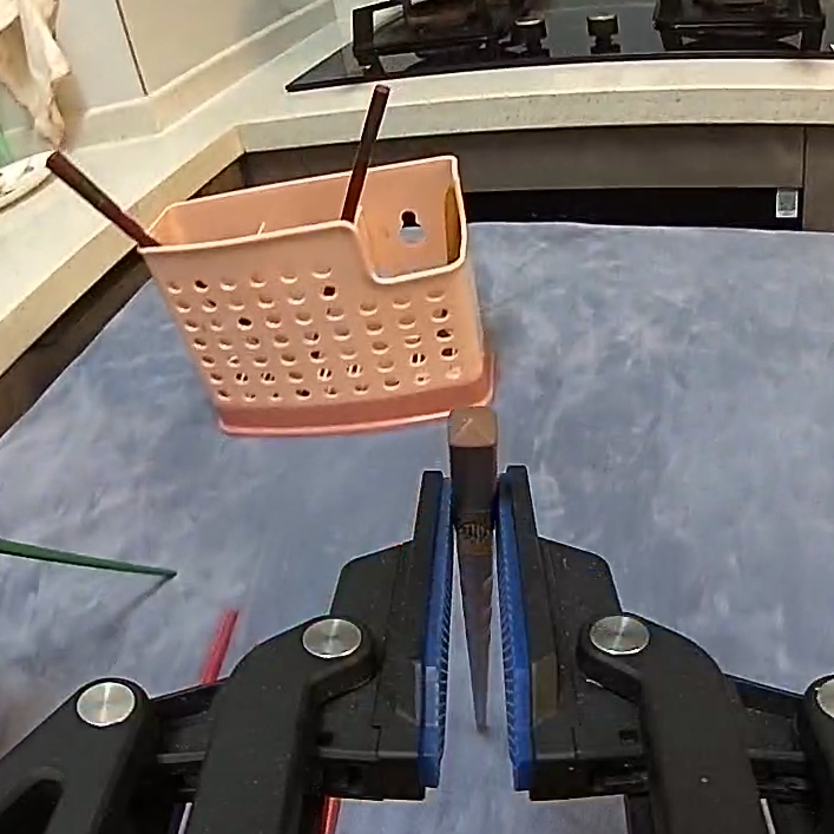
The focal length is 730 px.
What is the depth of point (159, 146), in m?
0.868
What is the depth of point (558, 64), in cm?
83.8
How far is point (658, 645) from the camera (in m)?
0.077
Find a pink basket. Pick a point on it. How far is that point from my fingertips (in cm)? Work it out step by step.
Where the fingertips would meet: at (484, 516), depth ≈ 12.9 cm
Pink basket: at (319, 323), depth ≈ 41.2 cm
Ahead = object depth - fingertip depth = 41.2 - 12.9 = 28.3 cm
Right of the fingertips ≈ -9.2 cm
Down from the fingertips ≈ -3.1 cm
Distance = √(ahead² + right² + down²) = √(28.3² + (-9.2)² + (-3.1)²) = 29.9 cm
